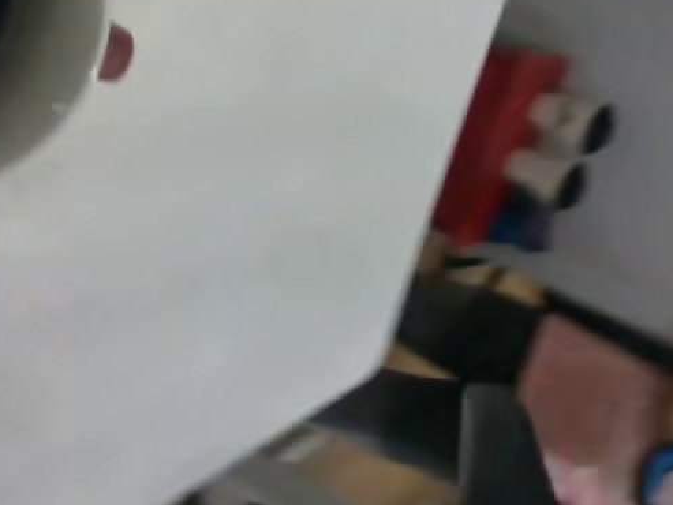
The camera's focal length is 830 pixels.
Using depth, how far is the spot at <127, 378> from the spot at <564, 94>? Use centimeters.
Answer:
122.4
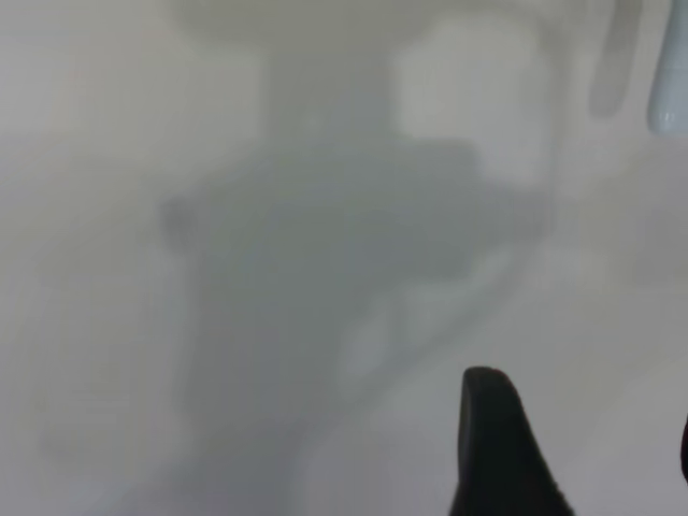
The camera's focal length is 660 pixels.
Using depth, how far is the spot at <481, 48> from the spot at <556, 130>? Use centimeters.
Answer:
7.1
